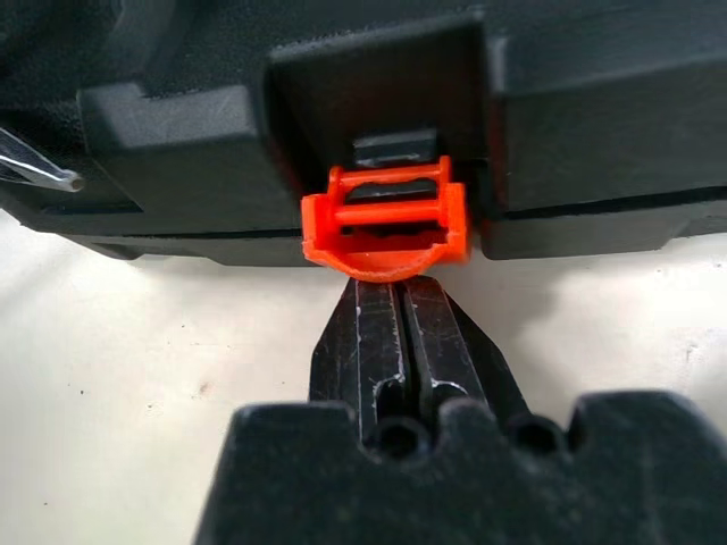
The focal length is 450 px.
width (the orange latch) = 0.02 meters.
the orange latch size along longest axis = 0.03 meters.
